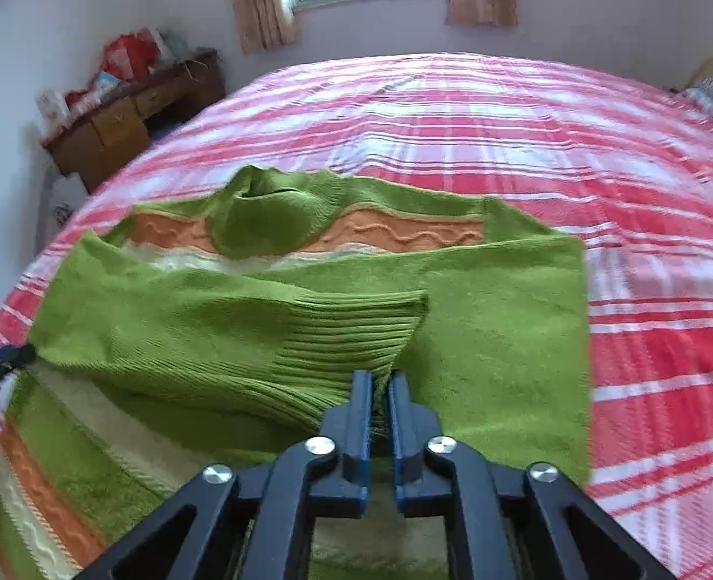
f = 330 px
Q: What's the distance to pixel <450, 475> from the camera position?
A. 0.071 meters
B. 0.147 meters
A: A
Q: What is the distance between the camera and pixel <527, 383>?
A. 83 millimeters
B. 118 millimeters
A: B
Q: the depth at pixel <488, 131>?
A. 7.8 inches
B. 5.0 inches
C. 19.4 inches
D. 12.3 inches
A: D
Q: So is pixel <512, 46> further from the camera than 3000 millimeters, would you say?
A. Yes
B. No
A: B
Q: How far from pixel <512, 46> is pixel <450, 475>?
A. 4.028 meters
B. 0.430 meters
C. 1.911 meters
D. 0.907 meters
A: C
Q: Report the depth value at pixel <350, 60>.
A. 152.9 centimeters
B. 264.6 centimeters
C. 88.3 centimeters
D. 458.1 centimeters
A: C
